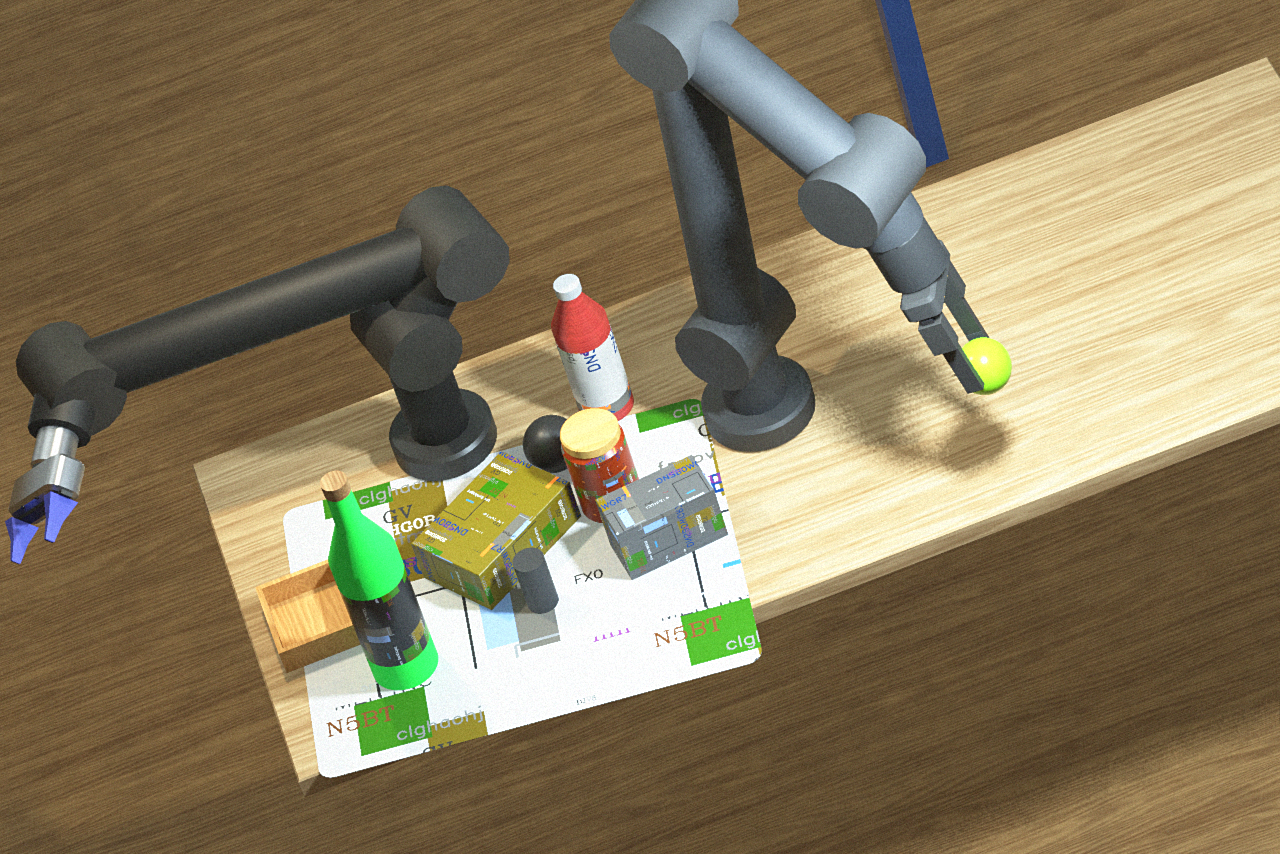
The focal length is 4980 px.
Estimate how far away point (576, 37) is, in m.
7.336
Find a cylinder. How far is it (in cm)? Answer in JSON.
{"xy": [535, 580], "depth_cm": 550.8}
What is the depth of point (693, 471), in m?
5.537
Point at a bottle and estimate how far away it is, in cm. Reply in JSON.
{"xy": [377, 592], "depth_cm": 540.3}
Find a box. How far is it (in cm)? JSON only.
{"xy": [662, 517], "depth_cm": 550.8}
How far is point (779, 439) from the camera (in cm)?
563.3
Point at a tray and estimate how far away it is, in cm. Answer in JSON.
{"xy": [307, 616], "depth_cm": 562.2}
